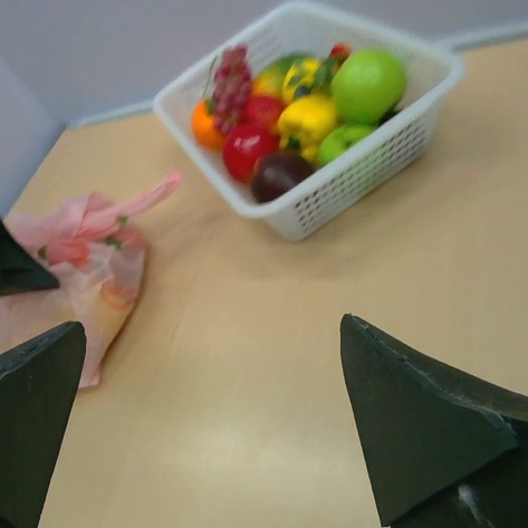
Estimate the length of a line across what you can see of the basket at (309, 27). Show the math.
Real size ≈ 26.3 cm
Opposite edges: (210, 182), (409, 34)
Apparent size = √((409 - 210)² + (182 - 34)²) = 248 px
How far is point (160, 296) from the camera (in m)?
0.55
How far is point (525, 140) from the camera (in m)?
0.46
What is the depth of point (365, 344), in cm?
12.2
